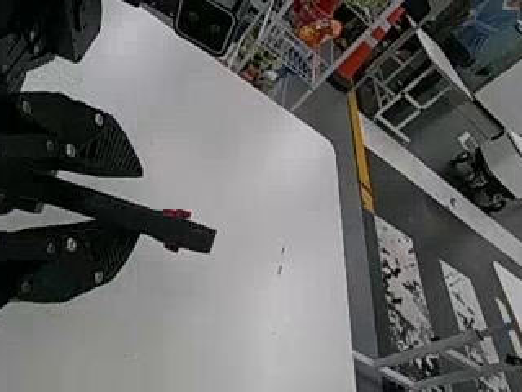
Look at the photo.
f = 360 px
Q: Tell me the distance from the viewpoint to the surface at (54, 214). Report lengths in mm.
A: Around 364 millimetres.
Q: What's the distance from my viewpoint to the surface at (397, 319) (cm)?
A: 192.0 centimetres or so.
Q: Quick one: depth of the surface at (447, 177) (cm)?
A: Depth: 392.3 centimetres.
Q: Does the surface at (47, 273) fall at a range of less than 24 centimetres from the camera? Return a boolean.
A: True
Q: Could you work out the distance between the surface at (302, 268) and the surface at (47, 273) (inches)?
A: Somewhere around 17.9 inches.
